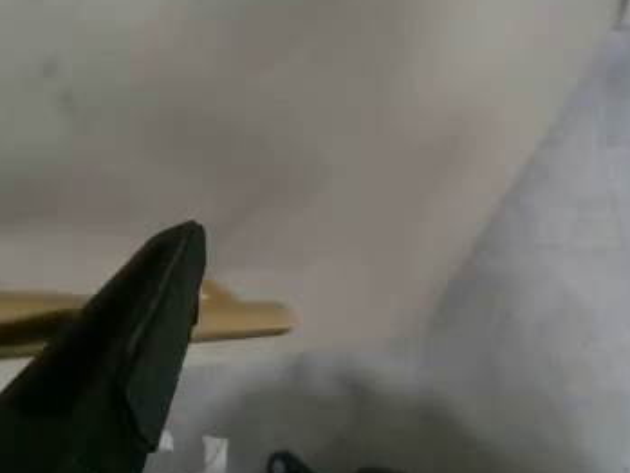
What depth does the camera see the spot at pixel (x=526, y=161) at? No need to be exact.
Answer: 73 centimeters
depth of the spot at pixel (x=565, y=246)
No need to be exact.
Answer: 69 centimeters
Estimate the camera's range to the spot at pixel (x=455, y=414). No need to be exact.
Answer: 71 centimeters
